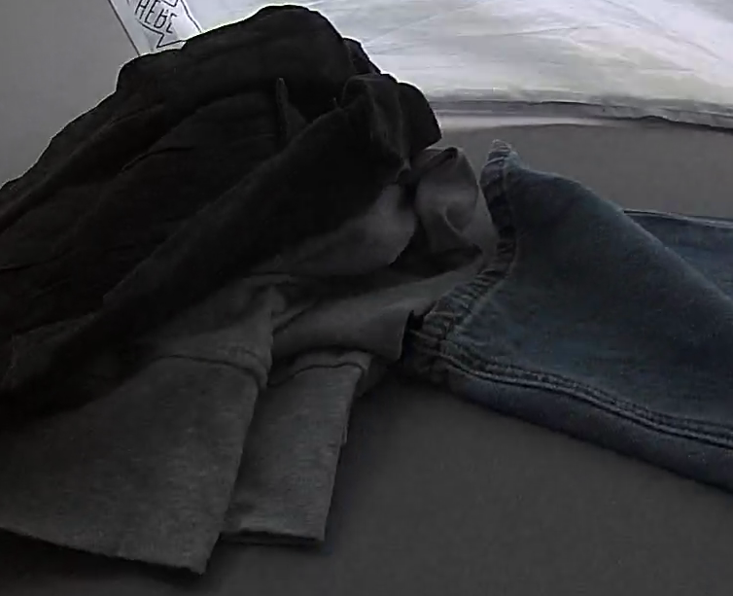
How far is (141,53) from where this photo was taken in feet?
2.144

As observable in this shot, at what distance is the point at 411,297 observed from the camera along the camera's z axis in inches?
12.73

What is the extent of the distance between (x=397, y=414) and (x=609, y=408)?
0.288ft

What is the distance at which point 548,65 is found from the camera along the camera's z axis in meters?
0.550

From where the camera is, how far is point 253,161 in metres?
0.349

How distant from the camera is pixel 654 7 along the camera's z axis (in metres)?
0.481

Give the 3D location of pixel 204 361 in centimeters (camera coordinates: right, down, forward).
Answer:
(-6.3, 2.3, 28.1)

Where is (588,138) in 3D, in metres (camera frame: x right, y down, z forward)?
(0.161, -0.126, 0.524)

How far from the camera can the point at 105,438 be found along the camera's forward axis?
27.2 cm

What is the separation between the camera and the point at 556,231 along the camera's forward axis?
348 mm

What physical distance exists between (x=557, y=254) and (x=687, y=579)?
17.8cm

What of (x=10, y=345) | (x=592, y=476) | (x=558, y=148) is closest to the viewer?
(x=592, y=476)

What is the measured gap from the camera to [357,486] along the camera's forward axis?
27.1 centimetres

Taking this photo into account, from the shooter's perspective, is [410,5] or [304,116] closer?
[304,116]

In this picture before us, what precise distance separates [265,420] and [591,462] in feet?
0.421

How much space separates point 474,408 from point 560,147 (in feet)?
0.950

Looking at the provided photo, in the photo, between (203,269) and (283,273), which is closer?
(203,269)

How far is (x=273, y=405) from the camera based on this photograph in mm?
293

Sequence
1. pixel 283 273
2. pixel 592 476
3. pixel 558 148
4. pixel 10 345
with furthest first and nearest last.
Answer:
1. pixel 558 148
2. pixel 283 273
3. pixel 10 345
4. pixel 592 476

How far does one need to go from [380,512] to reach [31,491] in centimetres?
14.5

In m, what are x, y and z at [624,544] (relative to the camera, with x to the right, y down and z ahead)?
(0.086, 0.079, 0.221)

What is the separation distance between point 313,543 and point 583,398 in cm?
11.6

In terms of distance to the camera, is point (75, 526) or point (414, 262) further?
point (414, 262)
